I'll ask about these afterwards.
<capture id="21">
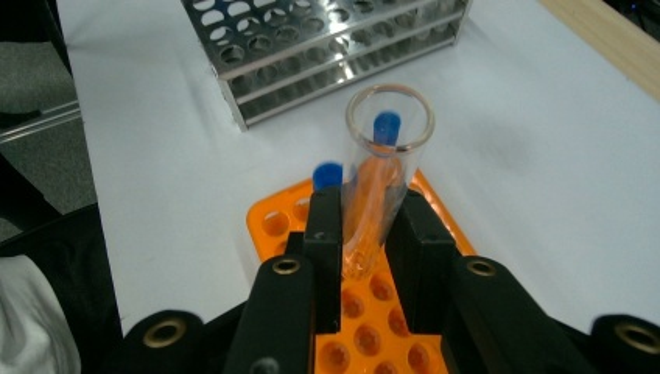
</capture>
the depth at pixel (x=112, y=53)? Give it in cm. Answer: 37.0 cm
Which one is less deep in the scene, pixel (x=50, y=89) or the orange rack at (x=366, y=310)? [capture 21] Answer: the orange rack at (x=366, y=310)
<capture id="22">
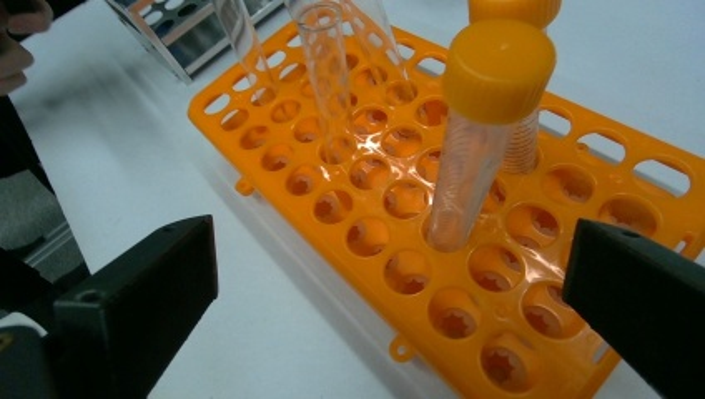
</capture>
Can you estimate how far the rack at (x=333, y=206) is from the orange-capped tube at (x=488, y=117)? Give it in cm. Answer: 9.9 cm
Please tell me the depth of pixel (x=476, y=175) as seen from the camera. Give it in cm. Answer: 10.0 cm
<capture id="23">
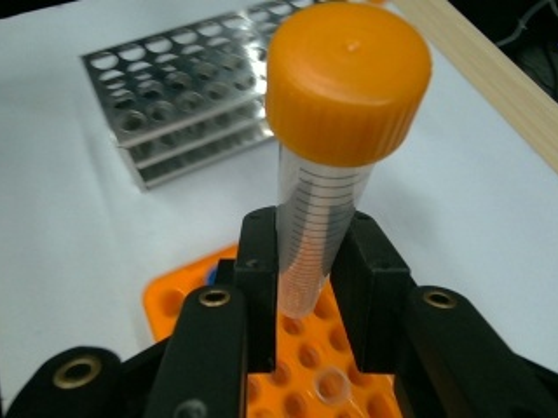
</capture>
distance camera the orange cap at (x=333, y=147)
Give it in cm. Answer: 4.6 cm
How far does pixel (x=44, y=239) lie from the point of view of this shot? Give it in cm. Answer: 31.0 cm
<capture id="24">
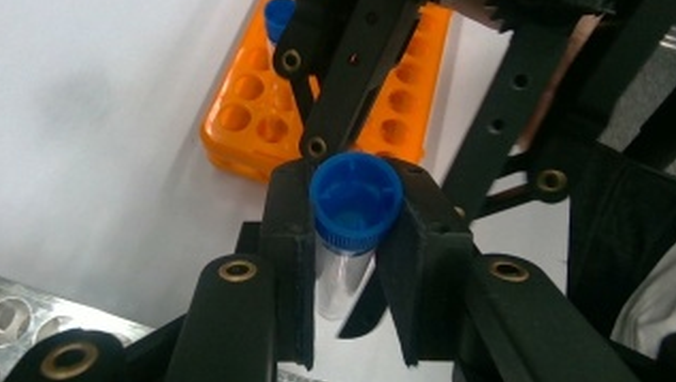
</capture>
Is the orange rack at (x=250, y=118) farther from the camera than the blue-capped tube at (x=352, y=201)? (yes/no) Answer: yes
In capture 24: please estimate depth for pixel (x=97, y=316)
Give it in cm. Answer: 18.9 cm
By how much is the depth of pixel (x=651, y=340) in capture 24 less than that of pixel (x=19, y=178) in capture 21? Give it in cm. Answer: 8.9 cm
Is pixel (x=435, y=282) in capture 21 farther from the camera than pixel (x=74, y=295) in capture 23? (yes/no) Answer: no
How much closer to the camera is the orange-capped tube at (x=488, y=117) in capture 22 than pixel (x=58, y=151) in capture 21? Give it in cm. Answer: 104.2 cm
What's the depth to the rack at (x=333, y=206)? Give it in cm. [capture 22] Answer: 16.6 cm
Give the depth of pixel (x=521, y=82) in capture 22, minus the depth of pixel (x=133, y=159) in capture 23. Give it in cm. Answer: -22.6 cm
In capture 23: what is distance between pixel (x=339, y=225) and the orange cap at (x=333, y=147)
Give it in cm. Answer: 3.0 cm
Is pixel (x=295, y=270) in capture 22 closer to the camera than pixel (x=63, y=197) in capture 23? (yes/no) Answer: yes
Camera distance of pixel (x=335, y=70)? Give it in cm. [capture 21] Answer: 32.5 cm
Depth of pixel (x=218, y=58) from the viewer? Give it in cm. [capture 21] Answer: 26.1 cm
